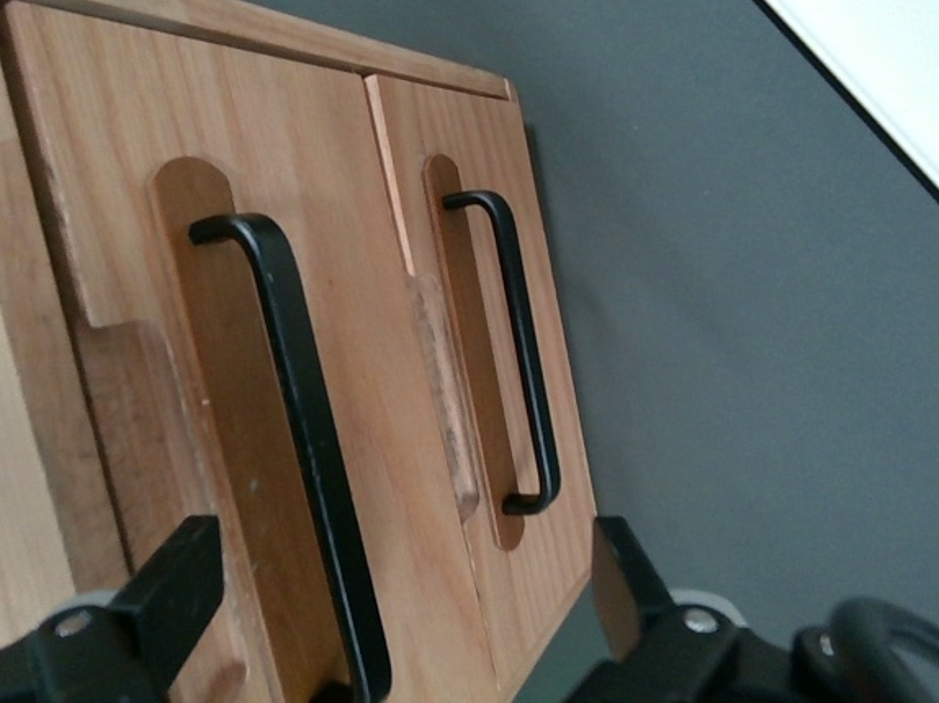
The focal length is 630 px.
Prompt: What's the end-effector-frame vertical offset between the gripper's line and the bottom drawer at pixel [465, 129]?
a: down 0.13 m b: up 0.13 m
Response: b

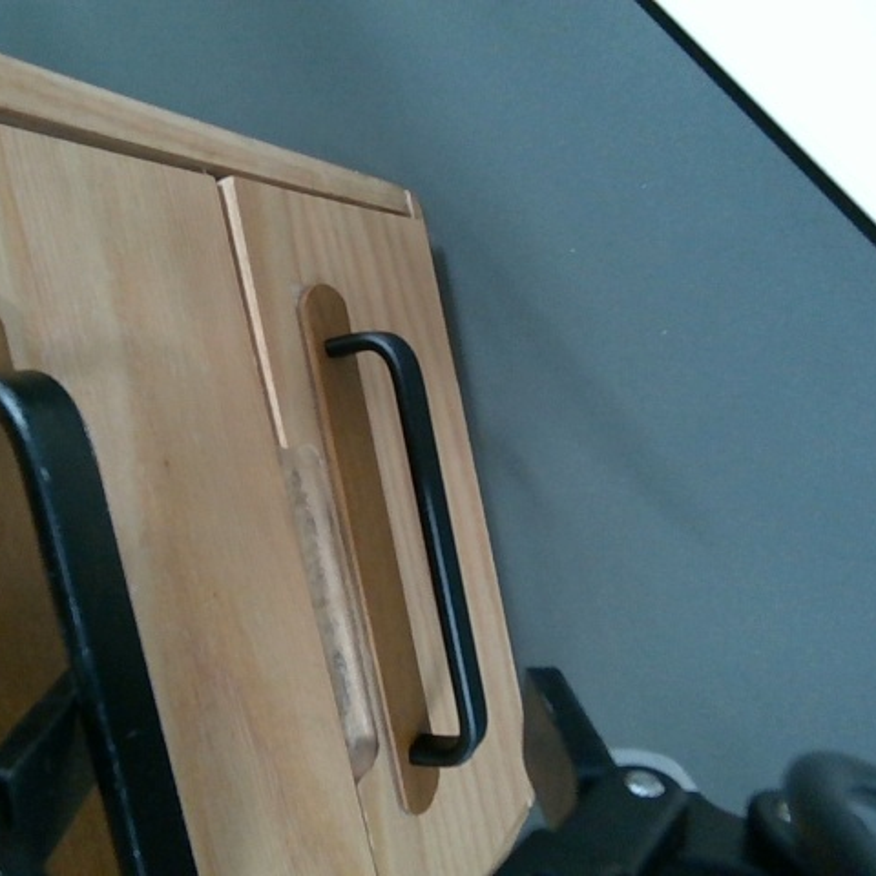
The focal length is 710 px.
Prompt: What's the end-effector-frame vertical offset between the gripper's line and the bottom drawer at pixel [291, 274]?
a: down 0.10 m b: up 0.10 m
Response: b

